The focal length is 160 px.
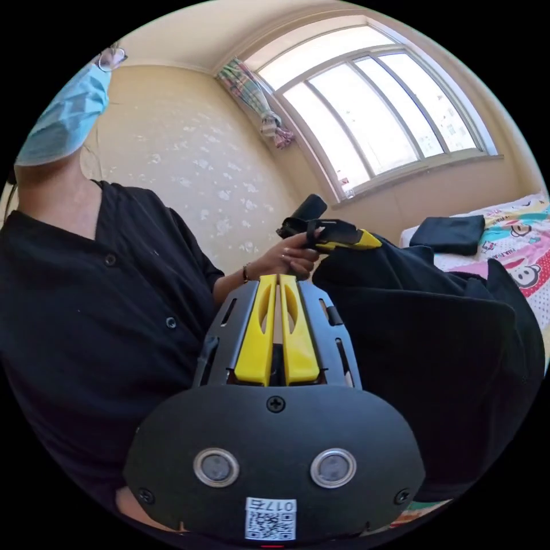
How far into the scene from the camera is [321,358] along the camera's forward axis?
64 millimetres

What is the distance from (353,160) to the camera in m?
1.225

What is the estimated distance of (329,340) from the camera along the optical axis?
0.071m

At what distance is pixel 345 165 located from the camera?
1.288 metres

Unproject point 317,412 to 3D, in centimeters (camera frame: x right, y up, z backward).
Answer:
(1.4, -4.2, -4.1)

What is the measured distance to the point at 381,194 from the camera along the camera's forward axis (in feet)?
3.793

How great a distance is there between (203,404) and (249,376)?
2.2cm

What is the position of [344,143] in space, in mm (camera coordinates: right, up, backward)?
(695, 1367, -1173)

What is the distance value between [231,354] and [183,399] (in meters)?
0.028

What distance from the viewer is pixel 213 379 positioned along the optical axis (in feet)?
0.184

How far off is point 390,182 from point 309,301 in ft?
5.424

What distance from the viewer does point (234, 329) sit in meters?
0.077

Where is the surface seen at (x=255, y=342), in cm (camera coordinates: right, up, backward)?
(-0.9, -2.9, -7.2)

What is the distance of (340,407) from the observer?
0.135 ft

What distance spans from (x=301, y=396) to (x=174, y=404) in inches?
1.78

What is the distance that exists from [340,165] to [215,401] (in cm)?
187.2

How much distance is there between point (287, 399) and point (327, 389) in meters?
0.015

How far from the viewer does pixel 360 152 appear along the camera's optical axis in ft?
3.758
